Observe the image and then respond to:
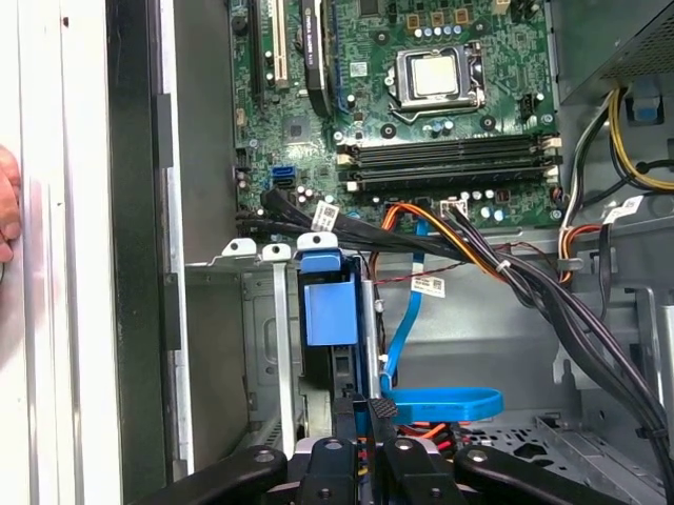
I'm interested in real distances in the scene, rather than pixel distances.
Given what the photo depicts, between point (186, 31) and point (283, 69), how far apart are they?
0.286 ft

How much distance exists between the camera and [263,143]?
0.328 meters

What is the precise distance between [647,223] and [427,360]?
0.176 metres

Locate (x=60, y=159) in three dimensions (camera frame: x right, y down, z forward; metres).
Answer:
(-0.242, -0.087, 0.363)

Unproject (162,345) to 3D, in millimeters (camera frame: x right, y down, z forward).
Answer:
(-70, 35, 168)

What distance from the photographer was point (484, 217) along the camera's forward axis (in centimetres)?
30.7

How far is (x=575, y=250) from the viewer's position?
28.3 centimetres

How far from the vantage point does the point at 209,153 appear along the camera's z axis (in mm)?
266

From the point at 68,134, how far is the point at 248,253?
0.291 metres

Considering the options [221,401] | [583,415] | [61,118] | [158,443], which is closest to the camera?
[158,443]

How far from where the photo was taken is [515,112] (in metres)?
0.314

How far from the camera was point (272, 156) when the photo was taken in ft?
1.066

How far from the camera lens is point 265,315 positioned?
33.4 cm

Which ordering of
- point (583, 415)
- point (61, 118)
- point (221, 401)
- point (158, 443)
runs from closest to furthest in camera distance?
1. point (158, 443)
2. point (221, 401)
3. point (583, 415)
4. point (61, 118)

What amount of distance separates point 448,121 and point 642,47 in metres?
0.121

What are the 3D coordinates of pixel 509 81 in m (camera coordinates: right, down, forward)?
(0.133, -0.135, 0.315)

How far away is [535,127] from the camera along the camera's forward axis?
311 mm

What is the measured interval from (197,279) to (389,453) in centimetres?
17.3

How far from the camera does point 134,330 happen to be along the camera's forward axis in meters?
0.166

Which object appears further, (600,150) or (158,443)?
(600,150)

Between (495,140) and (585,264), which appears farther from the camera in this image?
(495,140)

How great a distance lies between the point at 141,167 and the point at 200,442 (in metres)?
0.145

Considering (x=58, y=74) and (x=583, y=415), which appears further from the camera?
(x=58, y=74)
